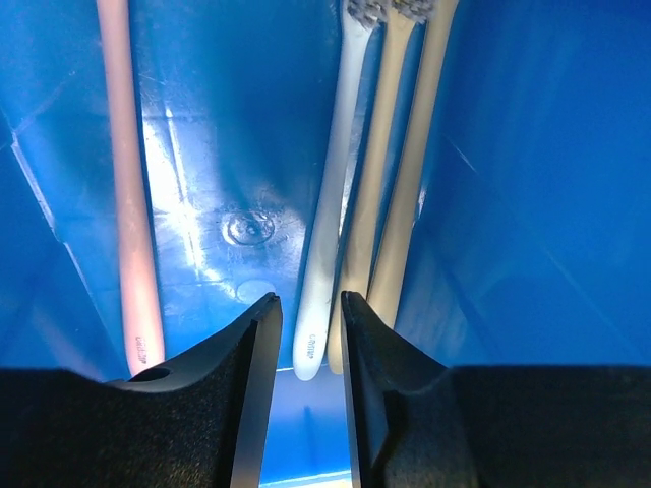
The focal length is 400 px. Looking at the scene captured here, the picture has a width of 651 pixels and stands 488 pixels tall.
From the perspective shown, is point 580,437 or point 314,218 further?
point 314,218

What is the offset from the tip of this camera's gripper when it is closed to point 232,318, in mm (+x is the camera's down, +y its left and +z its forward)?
(11, 34, 22)

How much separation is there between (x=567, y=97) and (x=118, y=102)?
0.104 metres

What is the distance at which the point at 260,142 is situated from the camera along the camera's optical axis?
122 mm

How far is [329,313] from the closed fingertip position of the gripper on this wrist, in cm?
1.9

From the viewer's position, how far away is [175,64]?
103 mm

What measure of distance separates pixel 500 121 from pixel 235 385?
86 mm

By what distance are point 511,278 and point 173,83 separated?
0.102 m

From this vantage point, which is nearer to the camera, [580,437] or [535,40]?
[580,437]

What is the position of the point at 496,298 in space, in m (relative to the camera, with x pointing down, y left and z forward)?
(0.013, -0.045, 0.107)

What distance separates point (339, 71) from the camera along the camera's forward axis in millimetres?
109

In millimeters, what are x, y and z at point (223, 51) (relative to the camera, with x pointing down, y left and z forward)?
(-52, 28, 103)

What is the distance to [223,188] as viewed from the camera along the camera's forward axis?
0.425 feet

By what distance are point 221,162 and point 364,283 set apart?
7.3 centimetres

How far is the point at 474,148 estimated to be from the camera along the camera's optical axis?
0.361 ft

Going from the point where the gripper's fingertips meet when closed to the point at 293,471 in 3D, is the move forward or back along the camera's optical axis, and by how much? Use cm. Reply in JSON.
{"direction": "forward", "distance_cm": 2.5}

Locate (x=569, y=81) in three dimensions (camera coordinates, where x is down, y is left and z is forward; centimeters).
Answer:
(-3.2, -4.6, 7.6)

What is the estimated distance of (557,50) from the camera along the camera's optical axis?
3.09 inches

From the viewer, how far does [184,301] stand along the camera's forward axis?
160mm

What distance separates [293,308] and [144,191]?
0.253ft

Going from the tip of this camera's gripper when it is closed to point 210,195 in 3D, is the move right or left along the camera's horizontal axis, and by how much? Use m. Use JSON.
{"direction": "left", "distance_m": 0.032}

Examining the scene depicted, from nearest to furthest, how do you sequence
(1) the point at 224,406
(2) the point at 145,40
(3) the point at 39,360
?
(1) the point at 224,406 < (2) the point at 145,40 < (3) the point at 39,360

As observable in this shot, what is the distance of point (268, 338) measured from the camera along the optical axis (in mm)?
113

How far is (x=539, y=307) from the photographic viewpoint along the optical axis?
0.091 metres

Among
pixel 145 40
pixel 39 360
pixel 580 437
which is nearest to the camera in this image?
pixel 580 437

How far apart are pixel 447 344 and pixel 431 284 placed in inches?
0.85
